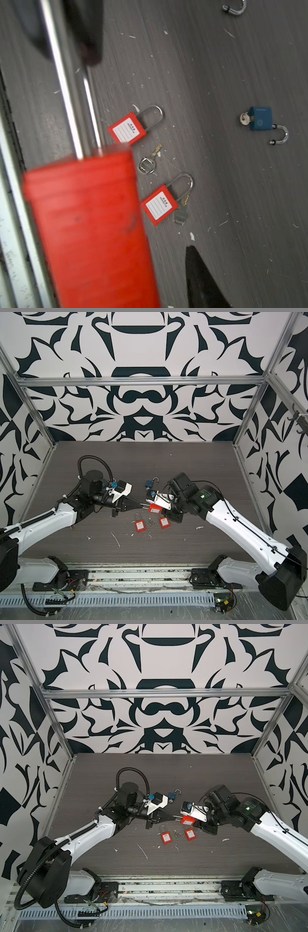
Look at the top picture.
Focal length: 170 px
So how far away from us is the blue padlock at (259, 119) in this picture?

29.4cm

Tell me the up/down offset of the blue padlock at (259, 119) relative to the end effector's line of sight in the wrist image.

0.6cm up

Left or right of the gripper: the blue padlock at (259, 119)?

right

